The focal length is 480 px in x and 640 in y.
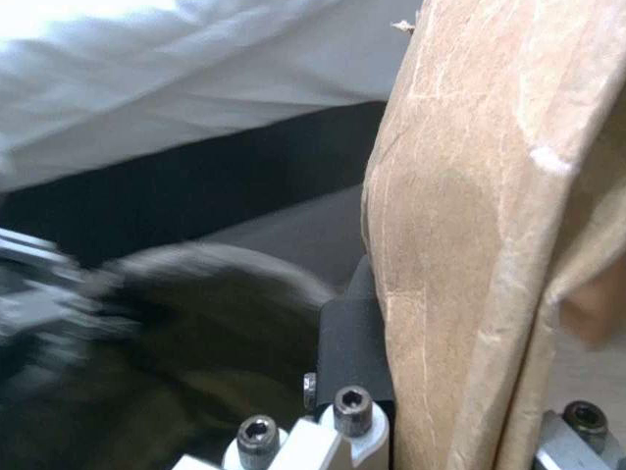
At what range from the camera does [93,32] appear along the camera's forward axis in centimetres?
57.1

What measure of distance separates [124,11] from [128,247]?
0.279m

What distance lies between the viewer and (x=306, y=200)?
88.2 cm

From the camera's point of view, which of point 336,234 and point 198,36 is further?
point 336,234

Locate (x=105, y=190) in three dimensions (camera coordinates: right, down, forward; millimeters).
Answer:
(-302, -47, 724)

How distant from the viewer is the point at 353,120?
883 millimetres

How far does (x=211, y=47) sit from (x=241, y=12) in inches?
2.15

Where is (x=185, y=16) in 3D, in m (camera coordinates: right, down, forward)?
(-0.157, -0.204, 0.623)

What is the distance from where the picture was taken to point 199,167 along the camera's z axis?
77.7 centimetres

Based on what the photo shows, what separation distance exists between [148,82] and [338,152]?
1.171 ft

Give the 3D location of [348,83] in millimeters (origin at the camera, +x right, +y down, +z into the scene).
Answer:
(63, -191, 822)

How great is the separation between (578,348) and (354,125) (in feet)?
1.756

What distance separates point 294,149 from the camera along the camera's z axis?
84.3cm

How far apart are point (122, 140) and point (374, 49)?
414 millimetres

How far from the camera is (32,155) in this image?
2.061ft

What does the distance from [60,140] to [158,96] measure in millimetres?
128

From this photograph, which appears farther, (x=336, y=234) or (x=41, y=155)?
(x=336, y=234)

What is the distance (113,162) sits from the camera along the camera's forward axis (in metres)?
0.706

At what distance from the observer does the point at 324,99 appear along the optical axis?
0.815 meters

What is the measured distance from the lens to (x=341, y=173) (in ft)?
2.963
